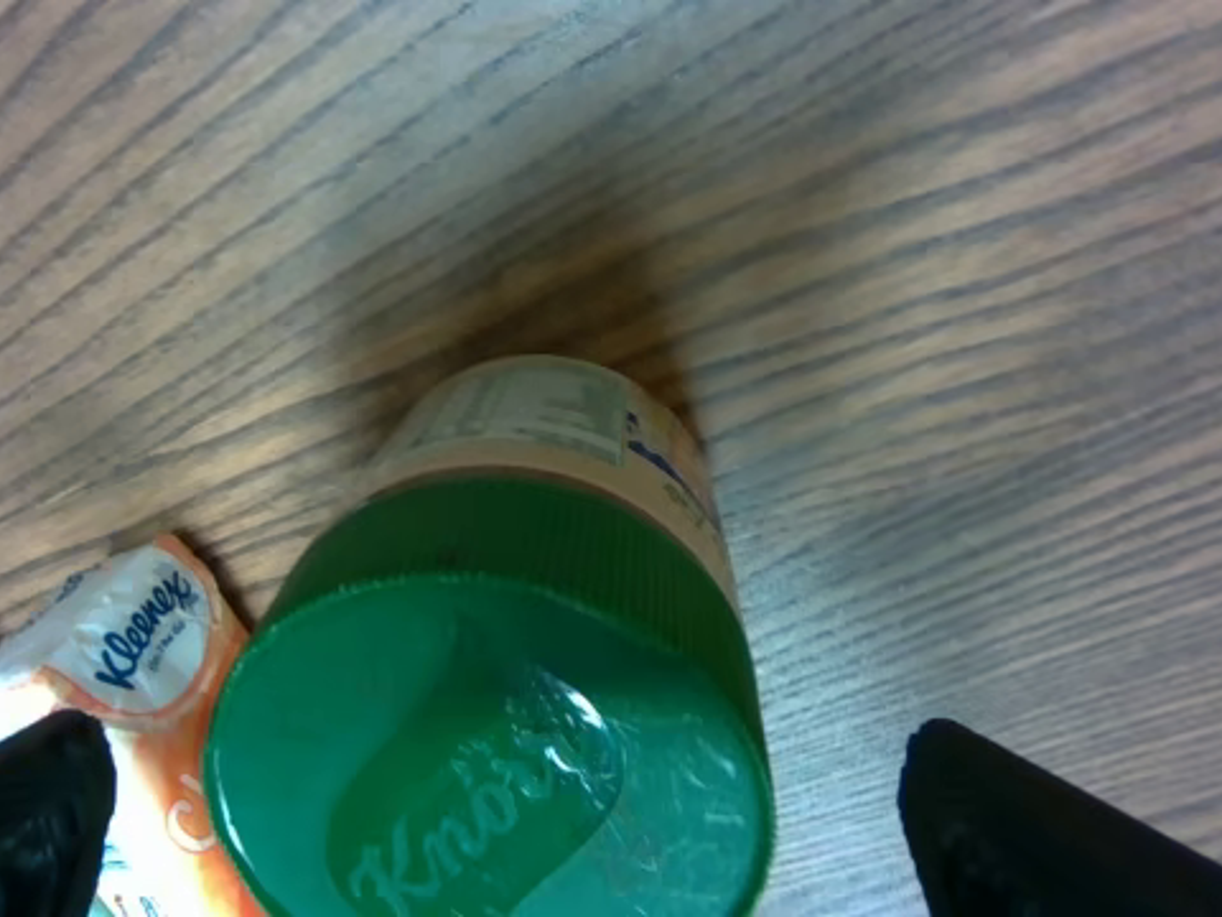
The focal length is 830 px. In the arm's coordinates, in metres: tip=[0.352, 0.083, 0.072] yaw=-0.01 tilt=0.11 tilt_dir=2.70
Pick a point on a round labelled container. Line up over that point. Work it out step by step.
Round labelled container: at (487, 755)
Going straight down, the gripper lands at: (511, 758)
Offset right in the image ~ -0.002 m
Offset up in the image ~ 0.005 m
Image right, in the arm's axes = (cos(yaw), sin(yaw)) = (cos(-0.01), sin(-0.01)) = (1.000, -0.010)
Image up, in the arm's axes = (-sin(yaw), cos(yaw)) = (0.010, 1.000)
Move = offset right * image right + offset up * image up = -0.002 * (1.000, -0.010) + 0.005 * (0.010, 1.000) = (-0.002, 0.005) m
New position = tip + move = (0.352, 0.083) + (-0.002, 0.005) = (0.350, 0.088) m
Distance to move = sqrt((-0.002)**2 + 0.005**2) = 0.005 m
Already lined up (within 0.02 m)? 0.005 < 0.02, so yes
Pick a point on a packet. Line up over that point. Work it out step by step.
Packet: at (126, 650)
Going straight down, the gripper lands at: (511, 758)
Offset right in the image ~ -0.079 m
Offset up in the image ~ -0.025 m (as if seen from straight overhead; perspective puts the point's pixel above the landing spot)
Image right, in the arm's axes = (cos(yaw), sin(yaw)) = (cos(-0.01), sin(-0.01)) = (1.000, -0.010)
Image up, in the arm's axes = (-sin(yaw), cos(yaw)) = (0.010, 1.000)
Move = offset right * image right + offset up * image up = -0.079 * (1.000, -0.010) + (-0.025) * (0.010, 1.000) = (-0.079, -0.024) m
New position = tip + move = (0.352, 0.083) + (-0.079, -0.024) = (0.273, 0.059) m
Distance to move = sqrt((-0.079)**2 + (-0.024)**2) = 0.083 m
Already lined up (within 0.02 m)? 0.083 >= 0.02, so no
